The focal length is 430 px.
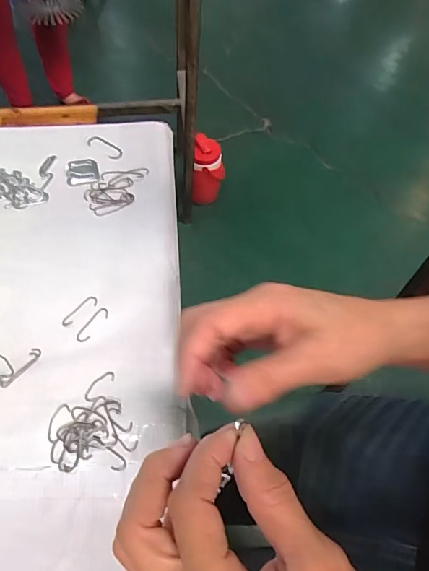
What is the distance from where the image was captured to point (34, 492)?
0.300m

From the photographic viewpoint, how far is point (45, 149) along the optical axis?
508 mm

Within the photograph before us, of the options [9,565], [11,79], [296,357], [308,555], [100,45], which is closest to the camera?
[308,555]

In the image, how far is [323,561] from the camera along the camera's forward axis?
0.151m

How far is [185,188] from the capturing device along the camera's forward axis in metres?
1.485

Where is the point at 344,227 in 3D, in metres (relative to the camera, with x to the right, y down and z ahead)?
(0.569, -0.247, 2.020)

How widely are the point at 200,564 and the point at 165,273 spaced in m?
0.320

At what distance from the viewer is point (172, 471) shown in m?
0.168

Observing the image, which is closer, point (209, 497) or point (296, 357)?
point (209, 497)

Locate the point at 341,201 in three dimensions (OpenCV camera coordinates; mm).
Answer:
(561, -365, 2041)

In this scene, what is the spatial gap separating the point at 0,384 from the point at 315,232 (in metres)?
1.769

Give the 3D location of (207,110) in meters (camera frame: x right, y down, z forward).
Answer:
(-0.036, -0.653, 1.706)

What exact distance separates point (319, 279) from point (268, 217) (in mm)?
390

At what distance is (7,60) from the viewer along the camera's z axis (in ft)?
4.293

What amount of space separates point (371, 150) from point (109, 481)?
2.373 m

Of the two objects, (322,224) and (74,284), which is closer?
(74,284)

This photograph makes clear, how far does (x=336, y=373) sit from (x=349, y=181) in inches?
80.05

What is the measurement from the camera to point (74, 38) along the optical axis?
1661 mm

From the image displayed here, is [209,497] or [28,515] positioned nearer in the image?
[209,497]

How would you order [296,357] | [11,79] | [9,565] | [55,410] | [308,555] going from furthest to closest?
[11,79] > [55,410] > [9,565] > [296,357] > [308,555]

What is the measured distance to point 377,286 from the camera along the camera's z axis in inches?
81.22

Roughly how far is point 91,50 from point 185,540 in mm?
1969

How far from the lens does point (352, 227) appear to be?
2025mm
